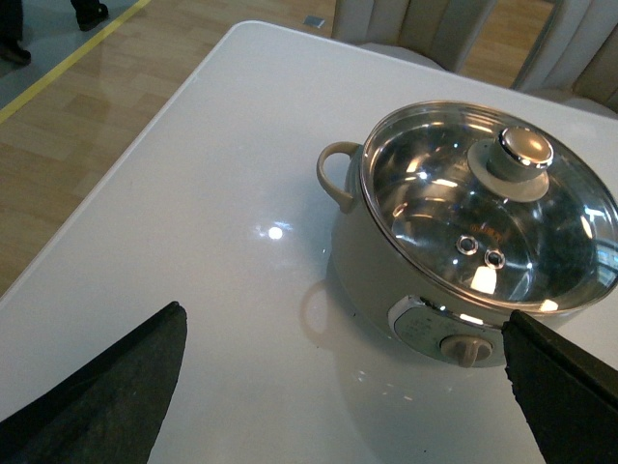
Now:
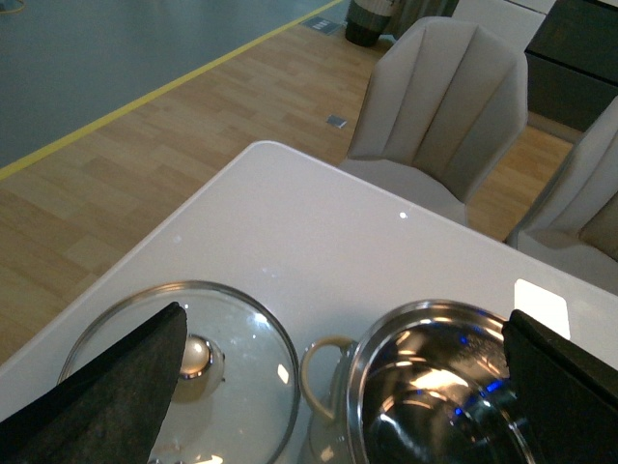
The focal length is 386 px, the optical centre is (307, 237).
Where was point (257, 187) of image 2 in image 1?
[247, 64]
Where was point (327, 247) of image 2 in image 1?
[325, 108]
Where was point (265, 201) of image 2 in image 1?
[257, 76]
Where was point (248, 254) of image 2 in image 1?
[252, 122]
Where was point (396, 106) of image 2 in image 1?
out of view
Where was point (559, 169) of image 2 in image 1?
[549, 17]
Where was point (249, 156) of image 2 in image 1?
[234, 37]
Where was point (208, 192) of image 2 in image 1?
[201, 75]
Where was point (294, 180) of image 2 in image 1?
[283, 53]
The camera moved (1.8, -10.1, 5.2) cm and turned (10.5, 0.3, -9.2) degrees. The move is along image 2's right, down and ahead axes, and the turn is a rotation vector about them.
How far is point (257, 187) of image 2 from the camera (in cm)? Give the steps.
In image 1: (247, 64)
Lens distortion: small
Without the rotation = (247, 64) rotated by (-10.5, -0.3, 9.2) degrees = (270, 136)
Parallax in y = 136 - 187 = -51 px
Pixels from centre = 136 - 237 = -101 px
Depth = (focal length * move down - pixels from centre * move ahead) / parallax = (386 * (-10.1) - (-101) * 5.2) / (-51) = (-3898.6 - (-525.2)) / (-51) = -3373.4 / (-51) = 66.1 cm
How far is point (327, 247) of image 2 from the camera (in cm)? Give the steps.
In image 1: (325, 108)
Lens distortion: small
Without the rotation = (325, 108) rotated by (-10.5, -0.3, 9.2) degrees = (336, 187)
Parallax in y = 187 - 247 = -60 px
Pixels from centre = 187 - 237 = -50 px
Depth = (focal length * move down - pixels from centre * move ahead) / parallax = (386 * (-10.1) - (-50) * 5.2) / (-60) = (-3898.6 - (-260)) / (-60) = -3638.6 / (-60) = 60.6 cm
